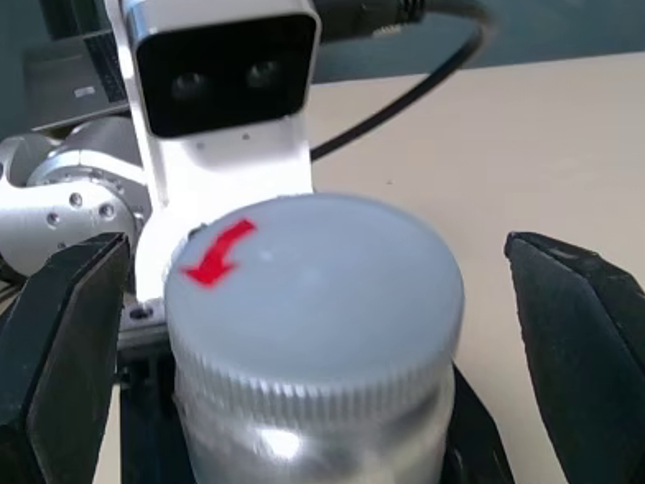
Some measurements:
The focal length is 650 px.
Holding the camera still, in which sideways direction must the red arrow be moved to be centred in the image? Right.
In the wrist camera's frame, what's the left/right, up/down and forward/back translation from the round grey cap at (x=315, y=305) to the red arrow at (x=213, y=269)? Left 1.8 cm; up 0.5 cm; forward 1.1 cm.
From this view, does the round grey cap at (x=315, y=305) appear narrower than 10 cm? Yes.
